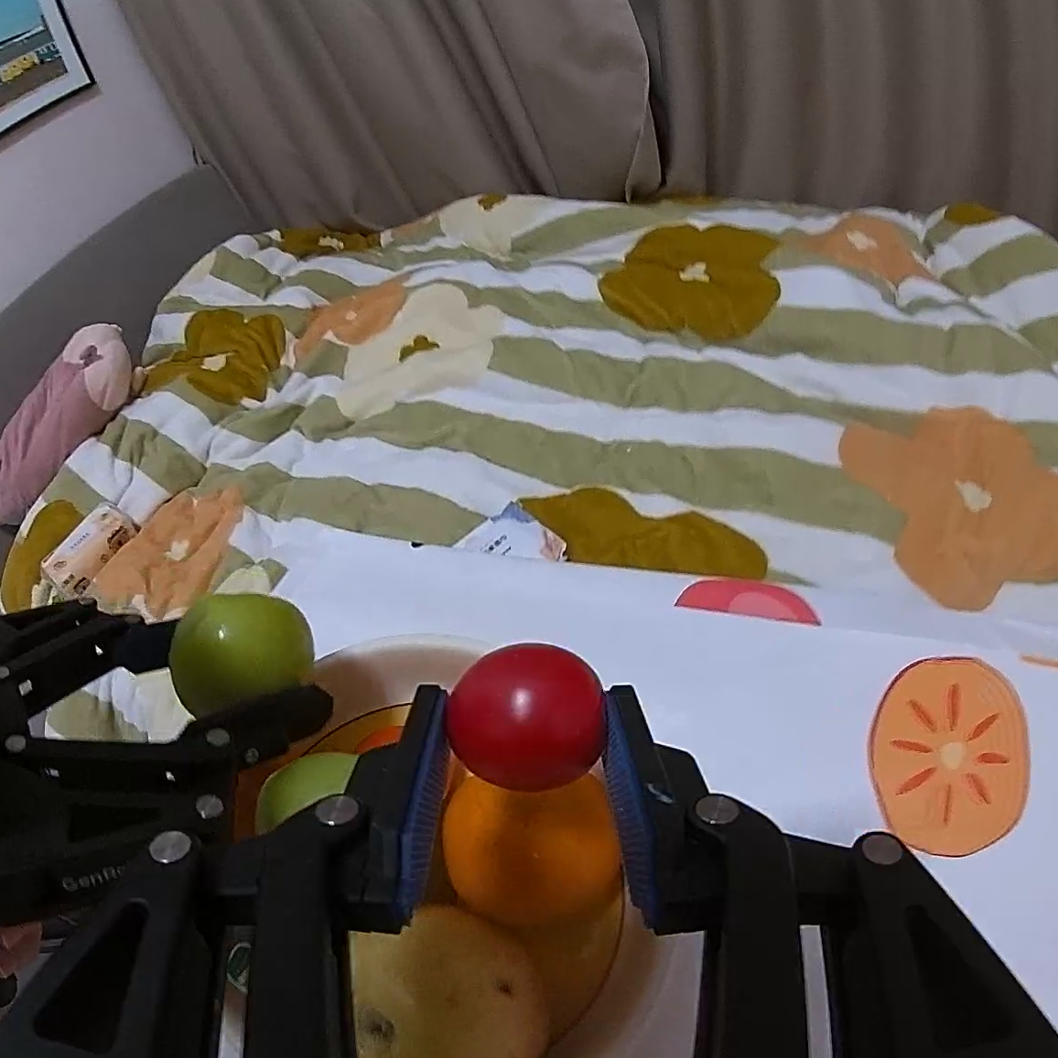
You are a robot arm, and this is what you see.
If the small glossy red round fruit at (525, 713) and the green apple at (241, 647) were packed into a tray keeping their left-to-right order from the photo, which end would the small glossy red round fruit at (525, 713) go in, right or left?
Right.
In the camera view, does sliding the small glossy red round fruit at (525, 713) toward the green apple mean moving it left or right?
Left.
Should the photographer's focus distance for the green apple be set nearer or farther compared with that for the small glossy red round fruit at (525, 713)?
Farther.
If the rule is 'grab the green apple unless it is closer to the camera than the small glossy red round fruit at (525, 713)', should the green apple be grabbed?
Yes.
